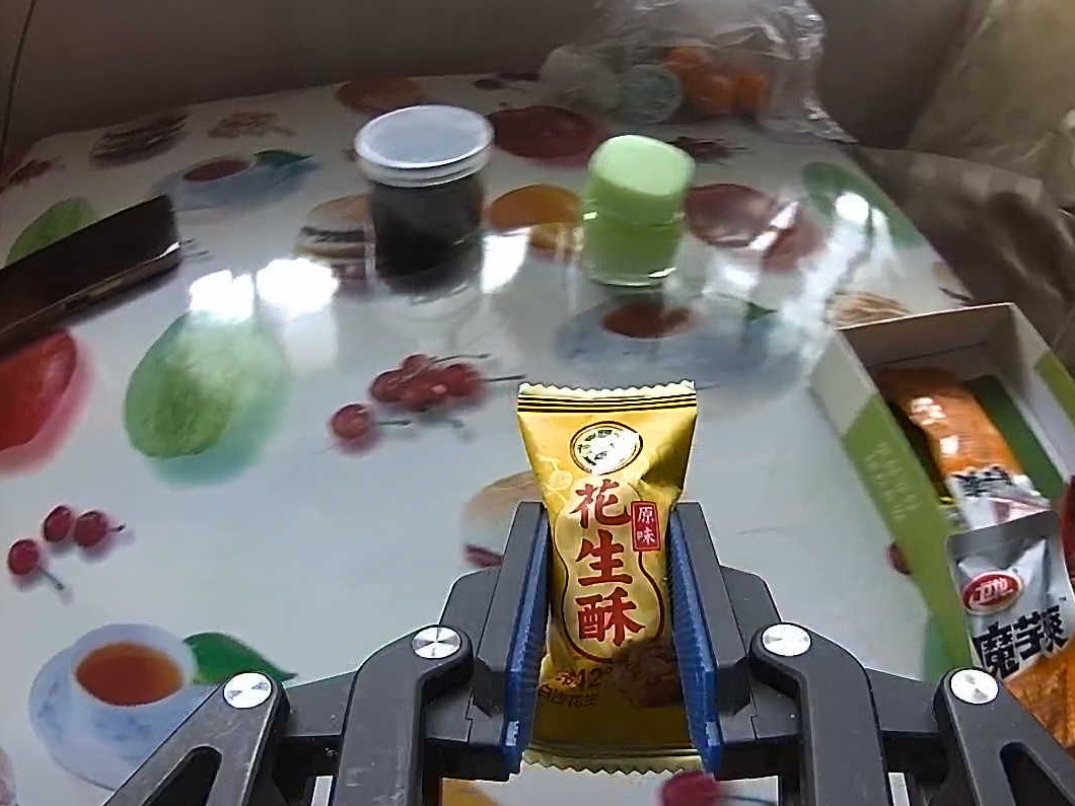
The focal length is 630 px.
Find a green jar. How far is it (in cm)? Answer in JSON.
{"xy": [638, 212], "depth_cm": 29.4}
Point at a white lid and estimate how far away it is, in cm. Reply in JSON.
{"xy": [423, 139], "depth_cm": 29.5}
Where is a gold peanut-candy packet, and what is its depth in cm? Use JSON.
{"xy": [607, 496], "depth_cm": 11.4}
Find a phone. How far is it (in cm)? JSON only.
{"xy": [70, 283], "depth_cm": 25.9}
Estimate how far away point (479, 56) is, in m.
0.499
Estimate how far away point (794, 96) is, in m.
0.419
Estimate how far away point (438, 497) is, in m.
0.234
